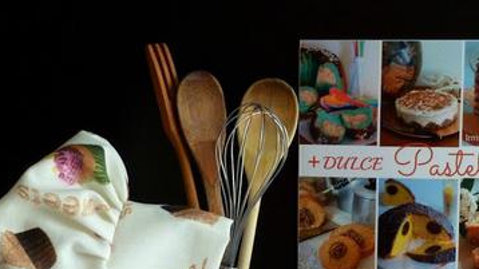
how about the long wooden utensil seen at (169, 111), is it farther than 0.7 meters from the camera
Yep.
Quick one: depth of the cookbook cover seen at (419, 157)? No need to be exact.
1.3 meters.
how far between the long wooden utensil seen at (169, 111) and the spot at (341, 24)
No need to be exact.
0.2 meters.
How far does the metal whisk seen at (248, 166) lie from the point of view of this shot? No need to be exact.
1.3 meters.
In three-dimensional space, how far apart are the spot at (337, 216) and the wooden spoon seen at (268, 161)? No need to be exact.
0.1 meters.
